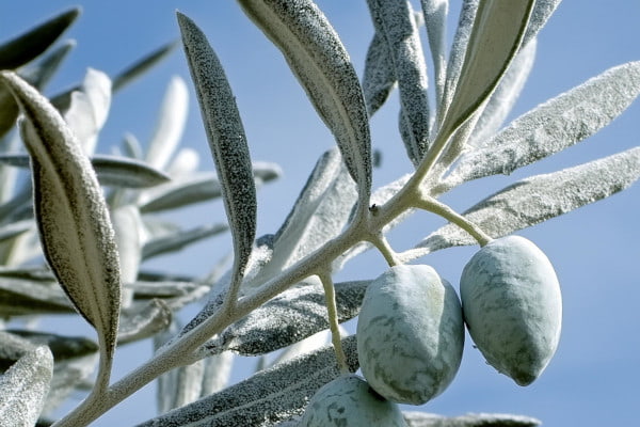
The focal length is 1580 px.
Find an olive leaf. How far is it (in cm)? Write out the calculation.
Position in the image: (223, 143)
Edge pixels: (187, 17), (234, 295)
Size in pixels = √((234 - 187)² + (295 - 17)²) = 282 px
Actual size ≈ 4.8 cm
Distance from the camera = focal length × actual size / size in pixels = 1580 × 4.8 / 282 = 26.9 cm
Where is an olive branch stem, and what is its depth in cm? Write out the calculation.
Position in the image: (334, 320)
Edge pixels: (324, 271), (344, 373)
Size in pixels = √((344 - 324)² + (373 - 271)²) = 104 px
Actual size ≈ 1.8 cm
Distance from the camera = focal length × actual size / size in pixels = 1580 × 1.8 / 104 = 27.3 cm
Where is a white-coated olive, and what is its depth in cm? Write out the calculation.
Position in the image: (512, 306)
Edge pixels: (500, 238), (526, 384)
Size in pixels = √((526 - 500)² + (384 - 238)²) = 148 px
Actual size ≈ 2.2 cm
Distance from the camera = focal length × actual size / size in pixels = 1580 × 2.2 / 148 = 23.5 cm
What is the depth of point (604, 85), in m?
0.292
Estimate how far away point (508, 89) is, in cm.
34.0
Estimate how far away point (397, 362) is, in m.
0.233
